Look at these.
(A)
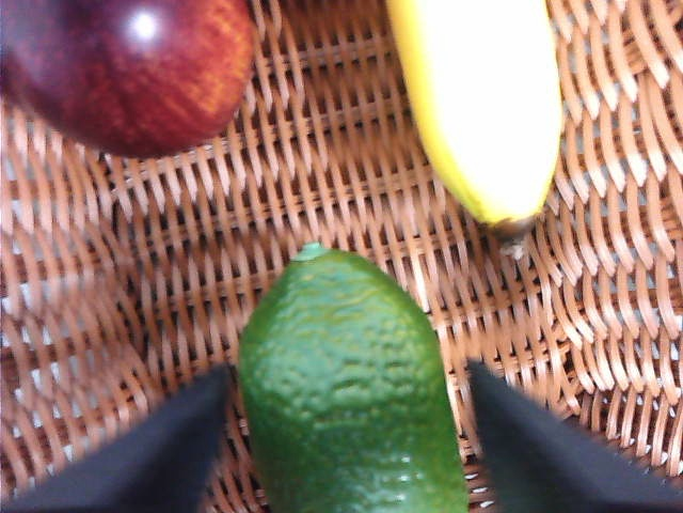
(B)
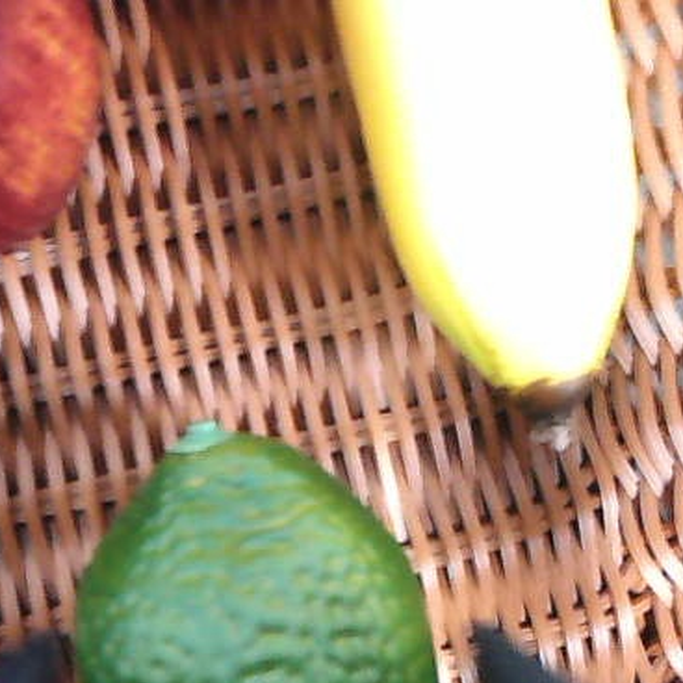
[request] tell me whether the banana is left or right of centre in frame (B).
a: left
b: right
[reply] b
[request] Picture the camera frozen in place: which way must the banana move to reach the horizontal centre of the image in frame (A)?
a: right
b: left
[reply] b
